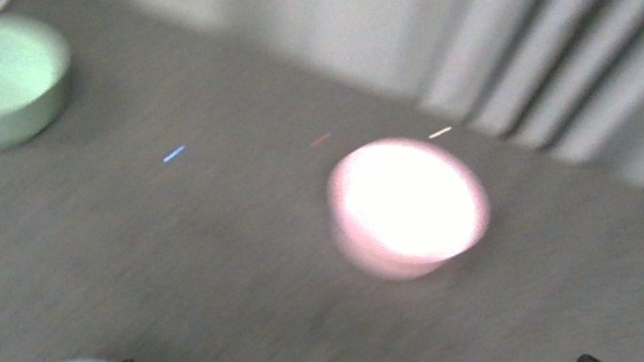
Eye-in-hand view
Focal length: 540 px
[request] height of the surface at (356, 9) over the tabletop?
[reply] About 8 centimetres
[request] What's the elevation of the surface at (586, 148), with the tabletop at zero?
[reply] About 2 centimetres
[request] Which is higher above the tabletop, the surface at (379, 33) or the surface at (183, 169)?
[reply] The surface at (379, 33)
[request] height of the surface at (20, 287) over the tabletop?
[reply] About 0 centimetres
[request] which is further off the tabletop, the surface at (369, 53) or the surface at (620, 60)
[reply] The surface at (620, 60)
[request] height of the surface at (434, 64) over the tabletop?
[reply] About 5 centimetres
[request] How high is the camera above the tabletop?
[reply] About 35 centimetres
